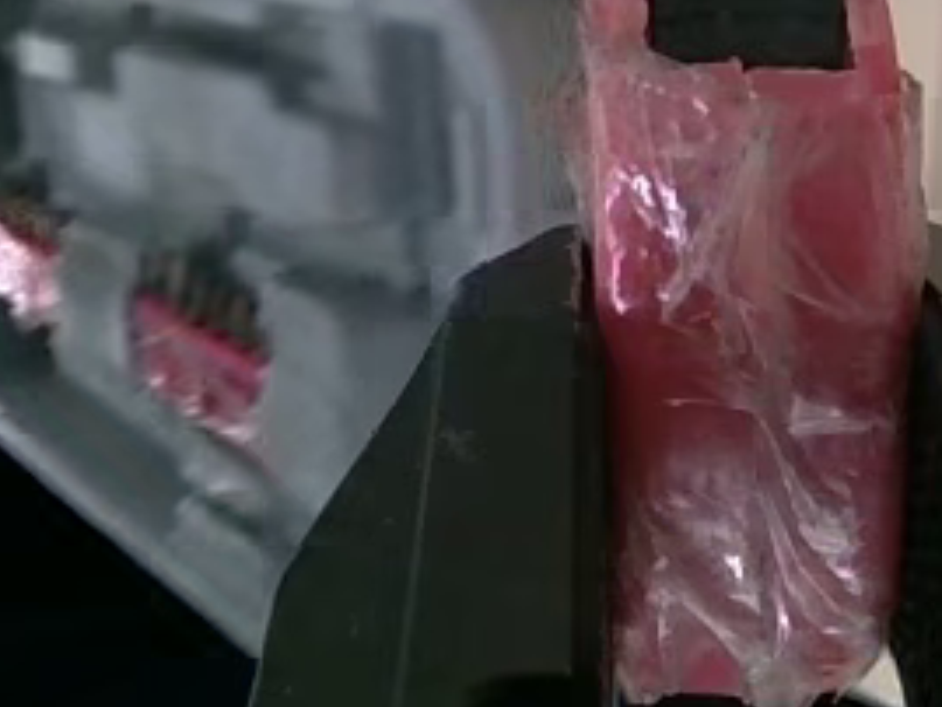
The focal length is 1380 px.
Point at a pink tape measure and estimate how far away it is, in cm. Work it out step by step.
Position in the image: (740, 54)
Opposite edges: (592, 272), (921, 250)
Span in pixels = √((921 − 592)² + (272 − 250)²) = 330 px
Real span ≈ 1.8 cm
Distance from the camera = focal length × real span ÷ span in pixels = 1380 × 1.8 ÷ 330 = 7.5 cm
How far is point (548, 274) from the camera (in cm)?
8.1
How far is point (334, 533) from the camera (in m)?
0.06
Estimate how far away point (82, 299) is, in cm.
26.6
